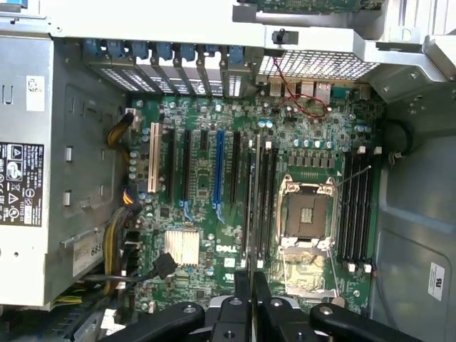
the silver heatsink width (real) (cm) = 4.3
camera range to the silver heatsink (cm) = 35.7
farther target (the power supply, the motherboard) = motherboard
measured depth of the CPU socket (cm) = 36.3
